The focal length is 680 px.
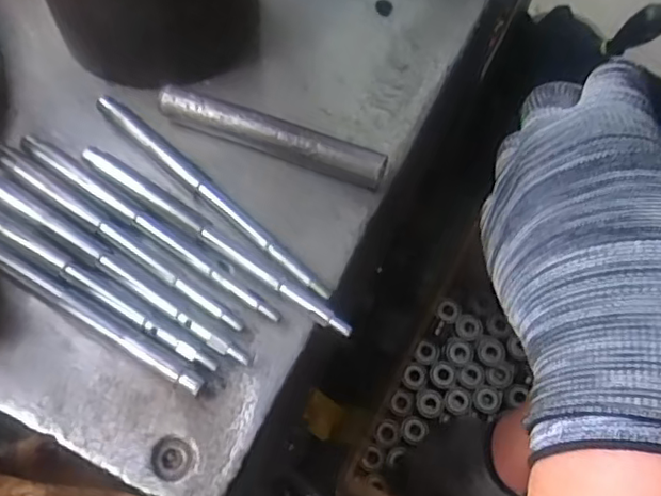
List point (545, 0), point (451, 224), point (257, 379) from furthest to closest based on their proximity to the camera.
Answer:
1. point (545, 0)
2. point (451, 224)
3. point (257, 379)

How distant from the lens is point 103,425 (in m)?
0.34

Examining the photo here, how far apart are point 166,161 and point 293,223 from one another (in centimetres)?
8.3

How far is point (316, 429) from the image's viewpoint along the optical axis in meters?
0.72

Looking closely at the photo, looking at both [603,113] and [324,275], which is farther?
[324,275]

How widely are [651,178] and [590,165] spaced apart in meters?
0.02

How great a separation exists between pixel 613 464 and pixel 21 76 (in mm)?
409

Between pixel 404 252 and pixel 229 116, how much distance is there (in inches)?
16.36

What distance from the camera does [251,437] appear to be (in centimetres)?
34.0

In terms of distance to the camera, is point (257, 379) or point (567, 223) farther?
point (257, 379)

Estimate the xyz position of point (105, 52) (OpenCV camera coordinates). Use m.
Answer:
(-0.139, -0.120, 0.419)

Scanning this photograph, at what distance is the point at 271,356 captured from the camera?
14.17 inches

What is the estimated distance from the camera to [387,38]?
462 millimetres

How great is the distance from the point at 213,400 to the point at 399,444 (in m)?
0.44

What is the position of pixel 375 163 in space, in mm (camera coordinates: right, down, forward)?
(26, -49, 395)

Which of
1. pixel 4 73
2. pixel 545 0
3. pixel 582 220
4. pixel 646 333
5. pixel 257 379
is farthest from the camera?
pixel 545 0

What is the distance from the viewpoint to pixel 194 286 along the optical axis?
0.37m

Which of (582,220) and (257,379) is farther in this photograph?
(257,379)

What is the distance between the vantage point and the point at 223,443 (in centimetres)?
34.0

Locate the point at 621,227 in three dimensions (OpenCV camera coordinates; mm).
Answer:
(96, -7, 223)

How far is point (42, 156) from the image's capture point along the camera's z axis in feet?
1.30

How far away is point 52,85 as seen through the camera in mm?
433

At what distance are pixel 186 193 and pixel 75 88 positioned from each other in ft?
0.37
